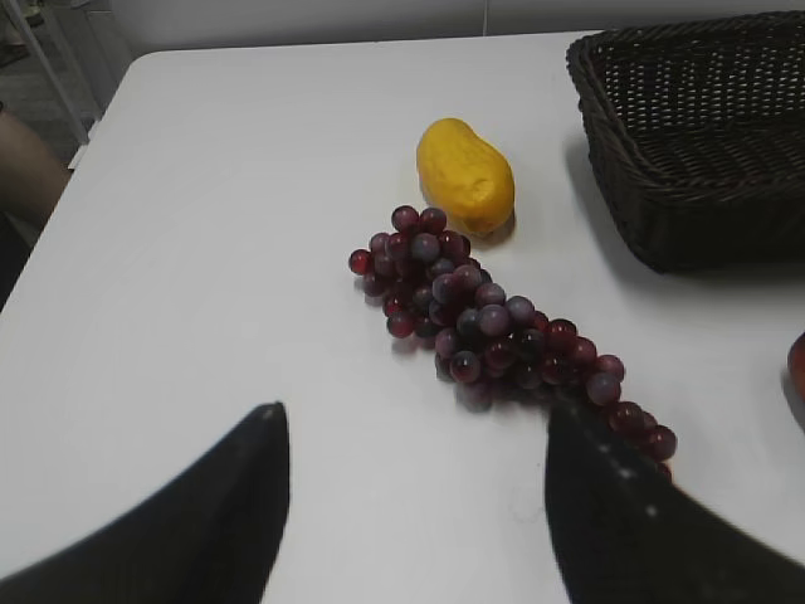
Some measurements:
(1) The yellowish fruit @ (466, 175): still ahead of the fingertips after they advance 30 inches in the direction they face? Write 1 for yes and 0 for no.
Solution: 0
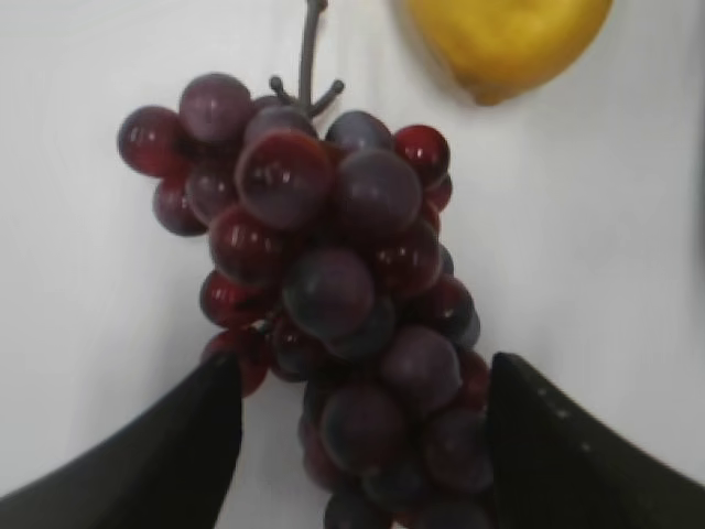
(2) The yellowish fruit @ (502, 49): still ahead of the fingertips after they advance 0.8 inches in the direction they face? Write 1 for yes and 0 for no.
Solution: 1
